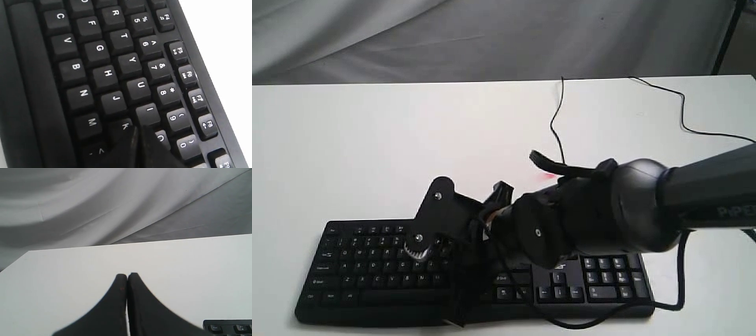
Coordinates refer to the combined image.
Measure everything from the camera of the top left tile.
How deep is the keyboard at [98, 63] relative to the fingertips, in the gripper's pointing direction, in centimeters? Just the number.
4.0

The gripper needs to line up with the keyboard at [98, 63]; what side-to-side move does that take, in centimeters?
left: 2.7

